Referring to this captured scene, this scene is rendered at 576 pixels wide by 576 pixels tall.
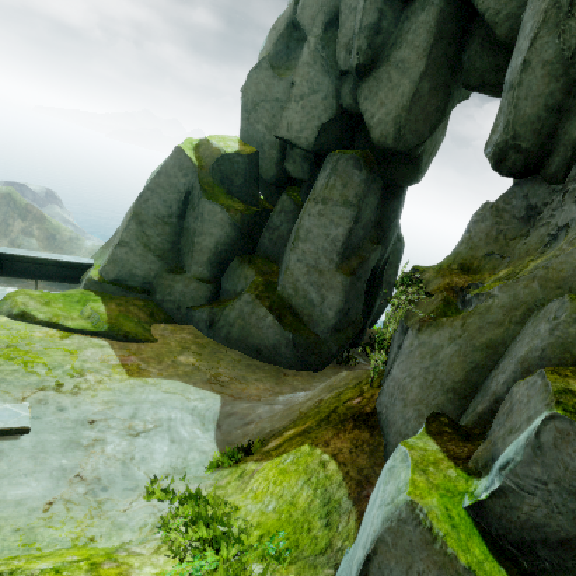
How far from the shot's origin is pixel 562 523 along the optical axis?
2.91 meters

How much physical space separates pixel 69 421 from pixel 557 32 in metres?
10.9

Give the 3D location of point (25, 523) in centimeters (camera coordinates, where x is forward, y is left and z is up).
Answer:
(645, 348, -317)

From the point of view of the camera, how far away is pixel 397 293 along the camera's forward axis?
811cm

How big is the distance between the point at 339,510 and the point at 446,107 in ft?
35.9

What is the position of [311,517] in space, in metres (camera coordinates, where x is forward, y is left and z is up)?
(5.77, -0.33, -2.95)

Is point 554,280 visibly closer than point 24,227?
Yes

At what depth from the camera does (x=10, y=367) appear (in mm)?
10017

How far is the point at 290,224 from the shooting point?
15602 millimetres

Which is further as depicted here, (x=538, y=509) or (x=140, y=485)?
(x=140, y=485)

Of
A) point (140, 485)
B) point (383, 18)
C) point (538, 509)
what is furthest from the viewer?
point (383, 18)

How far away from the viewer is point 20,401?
29.6ft

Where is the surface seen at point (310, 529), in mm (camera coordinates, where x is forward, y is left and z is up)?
(5653, -310, -3033)

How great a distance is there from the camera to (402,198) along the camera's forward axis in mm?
14541

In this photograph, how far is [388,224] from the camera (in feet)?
47.5

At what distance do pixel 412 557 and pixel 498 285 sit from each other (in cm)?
439

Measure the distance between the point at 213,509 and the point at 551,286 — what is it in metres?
5.61

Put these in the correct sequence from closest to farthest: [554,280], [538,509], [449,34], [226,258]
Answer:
[538,509], [554,280], [449,34], [226,258]

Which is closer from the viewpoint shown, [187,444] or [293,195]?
[187,444]

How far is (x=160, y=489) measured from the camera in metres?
7.22

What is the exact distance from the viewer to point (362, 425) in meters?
6.80

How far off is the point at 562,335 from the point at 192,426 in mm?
7450

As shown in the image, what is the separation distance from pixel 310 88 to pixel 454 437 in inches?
500
